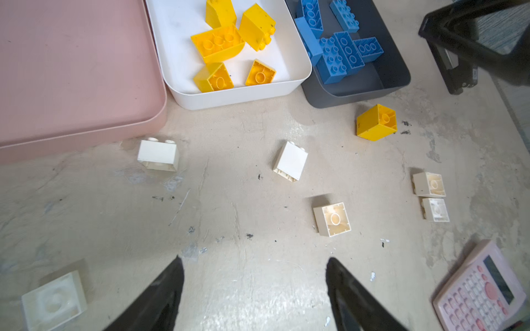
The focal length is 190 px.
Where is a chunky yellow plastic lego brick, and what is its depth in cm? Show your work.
Pixel: (376, 122)
Opposite edges: (369, 109), (382, 137)
Size in pixels = sqrt((382 - 369)^2 + (137 - 109)^2) = 31 px
Actual size ≈ 4.5 cm
Distance from the camera = focal length * actual size / size in pixels = 190 * 4.5 / 31 = 27.6 cm
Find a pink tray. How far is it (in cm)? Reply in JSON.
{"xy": [83, 95], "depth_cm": 20.1}
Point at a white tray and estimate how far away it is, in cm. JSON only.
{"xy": [177, 16], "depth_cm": 26.0}
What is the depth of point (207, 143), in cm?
22.5
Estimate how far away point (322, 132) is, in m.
0.28
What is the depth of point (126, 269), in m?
0.17
